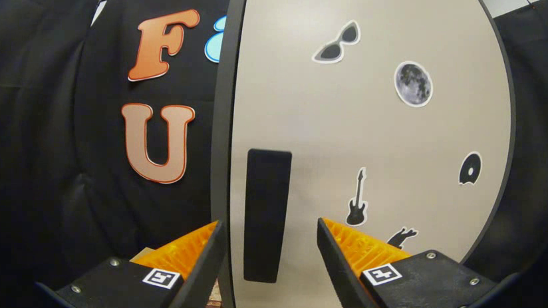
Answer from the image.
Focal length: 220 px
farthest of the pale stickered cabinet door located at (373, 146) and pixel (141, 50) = pixel (141, 50)
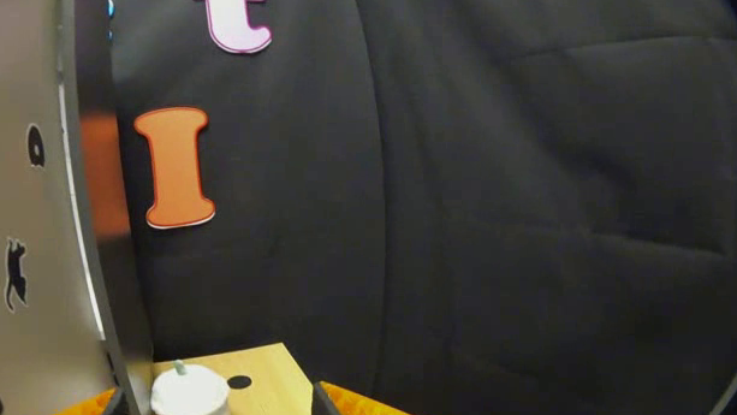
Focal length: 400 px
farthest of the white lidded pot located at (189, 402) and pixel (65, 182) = white lidded pot located at (189, 402)
